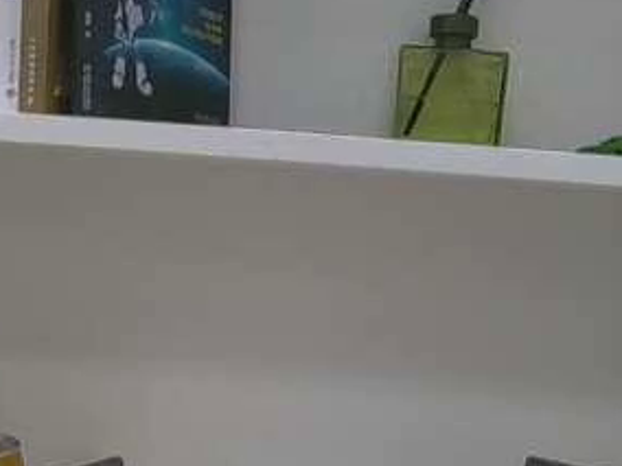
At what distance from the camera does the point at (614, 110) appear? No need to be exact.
Approximately 0.76m

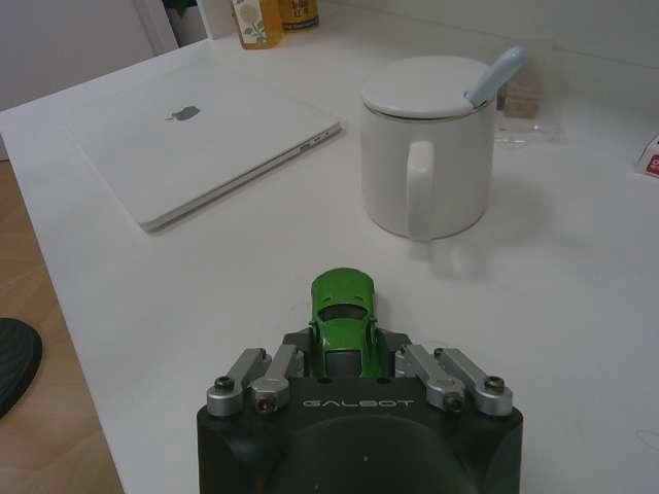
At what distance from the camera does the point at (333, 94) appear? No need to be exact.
Approximately 0.47m

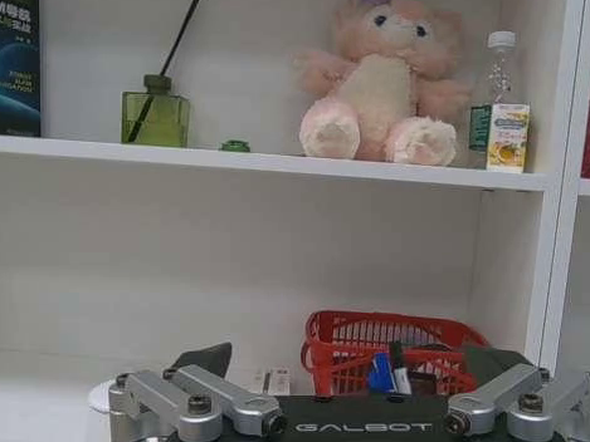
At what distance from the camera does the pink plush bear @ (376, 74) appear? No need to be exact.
Approximately 0.66m

